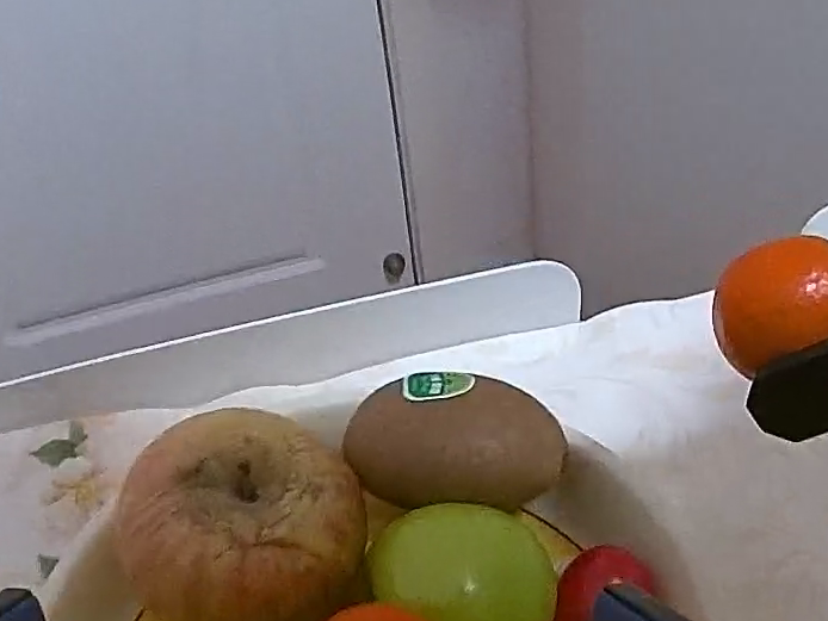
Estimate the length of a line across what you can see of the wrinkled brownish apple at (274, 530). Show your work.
Actual size ≈ 6.8 cm
Edge pixels: (114, 523), (365, 534)
Apparent size = √((365 - 114)² + (534 - 523)²) = 251 px
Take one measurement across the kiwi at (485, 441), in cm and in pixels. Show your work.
Actual size ≈ 6.5 cm
Edge pixels: (344, 437), (566, 444)
Apparent size = √((566 - 344)² + (444 - 437)²) = 222 px
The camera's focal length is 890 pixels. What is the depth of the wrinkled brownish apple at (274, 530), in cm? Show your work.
Distance from the camera = focal length × actual size / apparent size = 890 × 6.8 / 251 = 24.1 cm
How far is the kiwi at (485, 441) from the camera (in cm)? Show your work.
Distance from the camera = focal length × actual size / apparent size = 890 × 6.5 / 222 = 26.1 cm
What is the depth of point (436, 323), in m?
0.333
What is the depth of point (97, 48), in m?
1.009
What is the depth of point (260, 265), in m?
1.293
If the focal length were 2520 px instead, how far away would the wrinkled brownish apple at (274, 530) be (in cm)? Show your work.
Distance from the camera = focal length × actual size / apparent size = 2520 × 6.8 / 251 = 68.3 cm
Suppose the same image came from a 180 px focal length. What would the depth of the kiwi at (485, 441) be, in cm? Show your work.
Distance from the camera = focal length × actual size / apparent size = 180 × 6.5 / 222 = 5.3 cm
